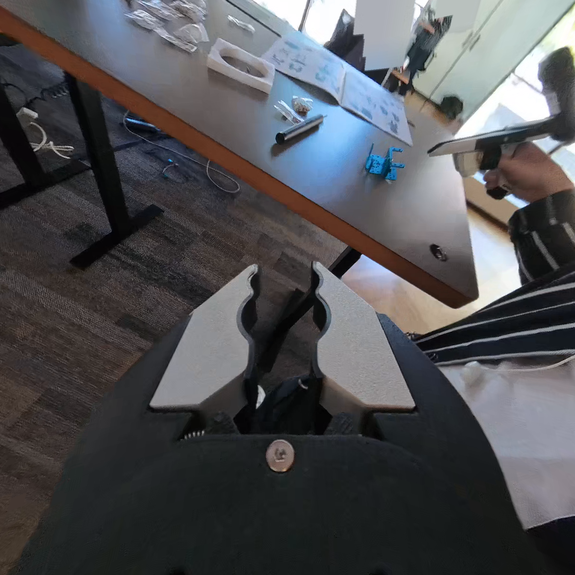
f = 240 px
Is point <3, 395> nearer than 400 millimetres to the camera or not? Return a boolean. False
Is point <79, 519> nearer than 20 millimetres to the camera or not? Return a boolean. False
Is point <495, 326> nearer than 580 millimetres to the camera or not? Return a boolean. True
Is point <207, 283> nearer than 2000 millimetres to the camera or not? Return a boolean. True
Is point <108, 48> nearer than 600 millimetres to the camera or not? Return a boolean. True
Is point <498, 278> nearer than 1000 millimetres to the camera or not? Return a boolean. False
